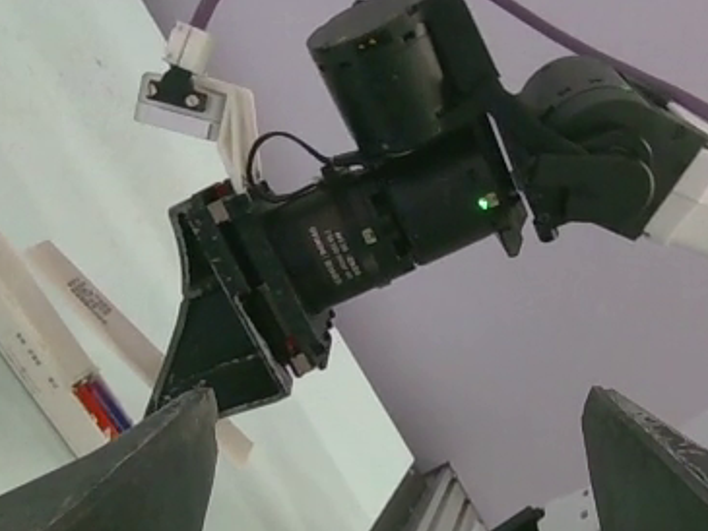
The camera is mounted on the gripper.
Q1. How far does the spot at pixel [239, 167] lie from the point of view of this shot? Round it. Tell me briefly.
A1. About 14 inches from the camera.

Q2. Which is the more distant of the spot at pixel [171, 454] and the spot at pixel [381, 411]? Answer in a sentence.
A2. The spot at pixel [381, 411] is deeper.

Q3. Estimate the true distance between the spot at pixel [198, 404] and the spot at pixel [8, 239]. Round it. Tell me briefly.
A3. ~14 inches

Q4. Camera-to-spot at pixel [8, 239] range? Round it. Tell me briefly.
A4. About 18 inches.

